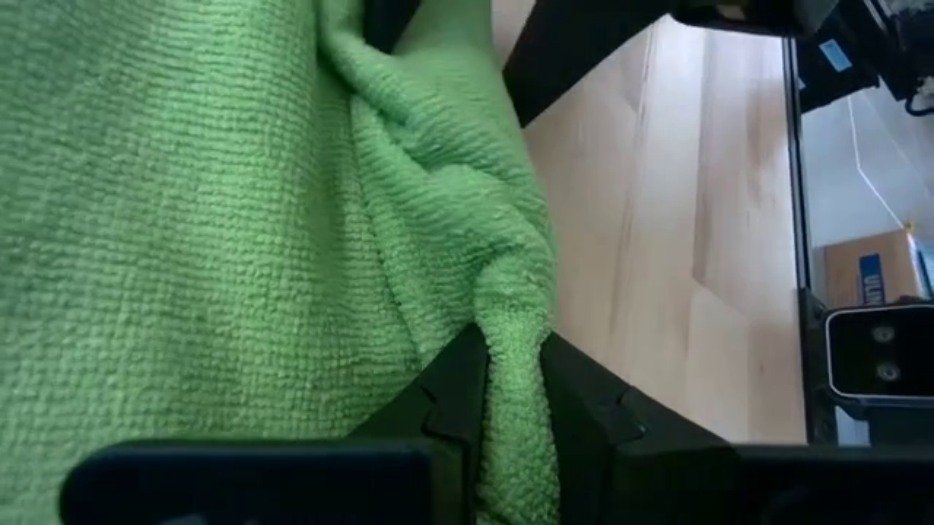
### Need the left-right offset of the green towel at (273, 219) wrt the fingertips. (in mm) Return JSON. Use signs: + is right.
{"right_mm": -46}

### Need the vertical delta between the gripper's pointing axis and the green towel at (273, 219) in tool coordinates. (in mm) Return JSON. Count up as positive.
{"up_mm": 34}

